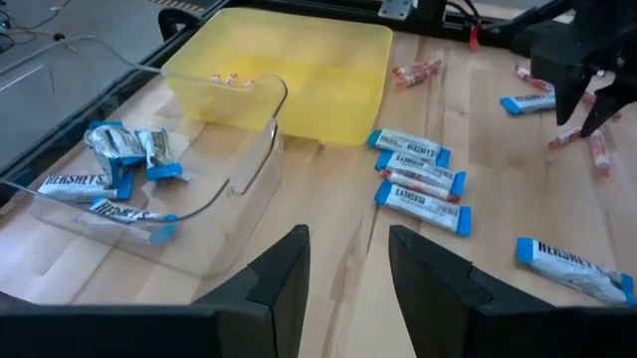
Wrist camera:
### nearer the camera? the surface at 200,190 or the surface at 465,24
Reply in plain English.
The surface at 200,190 is nearer.

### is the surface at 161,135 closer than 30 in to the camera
yes

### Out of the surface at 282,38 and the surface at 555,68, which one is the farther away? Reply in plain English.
The surface at 282,38 lies farther out.

